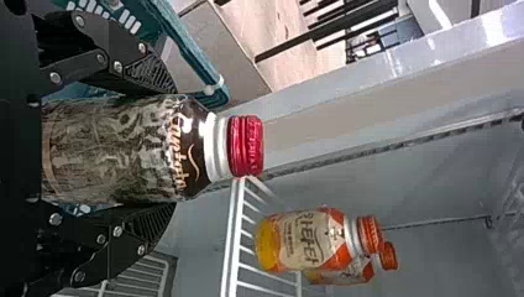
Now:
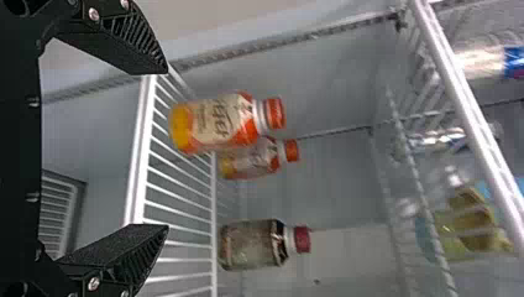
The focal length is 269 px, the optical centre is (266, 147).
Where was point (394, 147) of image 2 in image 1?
out of view
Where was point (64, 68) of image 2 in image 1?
hidden
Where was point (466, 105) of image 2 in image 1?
out of view
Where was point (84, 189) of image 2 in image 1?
[175, 264]
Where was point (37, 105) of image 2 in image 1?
on the gripper
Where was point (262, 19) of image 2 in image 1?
[351, 133]
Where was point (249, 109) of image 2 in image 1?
[340, 234]
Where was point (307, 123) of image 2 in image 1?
[403, 214]
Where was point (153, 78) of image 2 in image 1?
[241, 198]
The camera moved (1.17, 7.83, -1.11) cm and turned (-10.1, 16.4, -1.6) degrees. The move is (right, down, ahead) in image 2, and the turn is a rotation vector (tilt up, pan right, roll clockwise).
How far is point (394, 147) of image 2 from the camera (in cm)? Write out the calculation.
Match in image 1: out of view, so can't triangulate
Depth by eye ≈ 40.7 cm
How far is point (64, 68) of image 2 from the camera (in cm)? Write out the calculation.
Match in image 1: hidden, so can't triangulate
Depth by eye ≈ 33.4 cm
